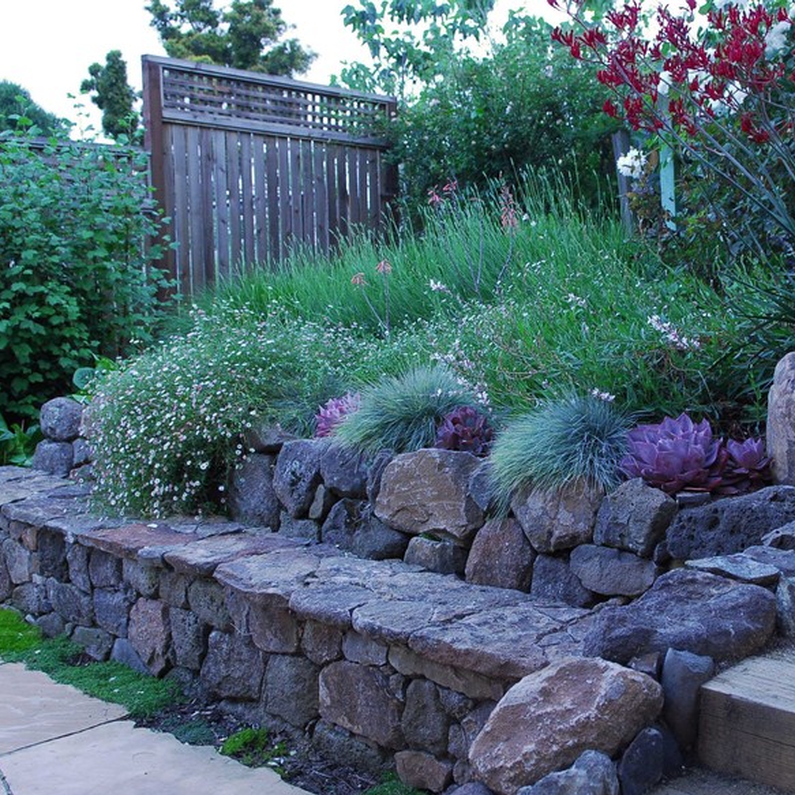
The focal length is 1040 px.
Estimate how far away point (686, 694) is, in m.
2.176
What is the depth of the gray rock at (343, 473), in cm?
397.5
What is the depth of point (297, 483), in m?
4.180
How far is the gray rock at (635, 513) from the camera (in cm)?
309.0
